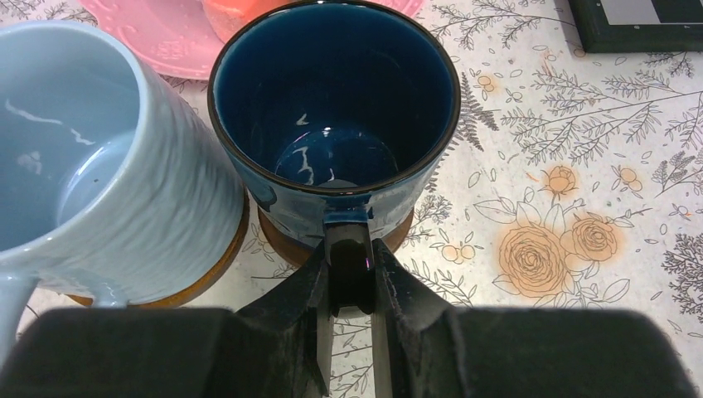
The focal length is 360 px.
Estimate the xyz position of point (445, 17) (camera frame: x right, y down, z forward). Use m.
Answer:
(0.067, -0.138, 0.265)

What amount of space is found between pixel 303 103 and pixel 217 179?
0.183 feet

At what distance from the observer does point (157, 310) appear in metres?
0.035

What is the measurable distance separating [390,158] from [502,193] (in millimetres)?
78

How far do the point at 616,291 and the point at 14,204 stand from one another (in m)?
0.300

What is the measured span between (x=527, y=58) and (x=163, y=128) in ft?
0.797

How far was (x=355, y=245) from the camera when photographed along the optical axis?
115 mm

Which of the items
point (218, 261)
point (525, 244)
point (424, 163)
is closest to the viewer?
point (424, 163)

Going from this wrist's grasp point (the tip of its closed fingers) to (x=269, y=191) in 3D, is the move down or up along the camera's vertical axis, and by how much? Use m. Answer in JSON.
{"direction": "up", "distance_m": 0.022}

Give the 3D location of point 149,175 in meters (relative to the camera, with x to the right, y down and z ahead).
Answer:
(-0.069, -0.009, 0.120)

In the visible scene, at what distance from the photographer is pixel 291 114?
180 millimetres

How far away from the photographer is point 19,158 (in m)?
0.156

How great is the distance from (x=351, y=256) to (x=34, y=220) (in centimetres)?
15.2

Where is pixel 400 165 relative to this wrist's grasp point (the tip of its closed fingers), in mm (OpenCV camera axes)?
(25, -38, 37)

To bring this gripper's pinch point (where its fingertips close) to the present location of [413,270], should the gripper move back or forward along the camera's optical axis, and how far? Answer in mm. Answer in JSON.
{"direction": "forward", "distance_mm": 52}

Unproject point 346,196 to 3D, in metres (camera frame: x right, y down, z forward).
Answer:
(-0.003, -0.002, 0.116)

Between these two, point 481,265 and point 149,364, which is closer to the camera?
point 149,364

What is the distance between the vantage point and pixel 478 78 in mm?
247

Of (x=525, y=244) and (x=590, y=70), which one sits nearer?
(x=525, y=244)

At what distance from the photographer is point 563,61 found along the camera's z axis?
25.4 centimetres

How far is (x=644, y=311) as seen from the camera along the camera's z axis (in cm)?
19.7

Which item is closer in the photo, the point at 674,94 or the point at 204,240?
the point at 204,240

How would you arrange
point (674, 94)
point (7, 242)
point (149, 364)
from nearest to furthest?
1. point (149, 364)
2. point (7, 242)
3. point (674, 94)

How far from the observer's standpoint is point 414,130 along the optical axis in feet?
0.542

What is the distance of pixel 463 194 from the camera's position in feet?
0.713

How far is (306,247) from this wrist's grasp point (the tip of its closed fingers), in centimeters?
3.1

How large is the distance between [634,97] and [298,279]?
27.3 centimetres
